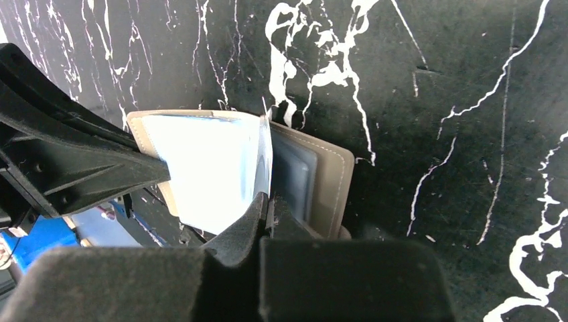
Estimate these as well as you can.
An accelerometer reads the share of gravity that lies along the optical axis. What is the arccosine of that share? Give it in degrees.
45°

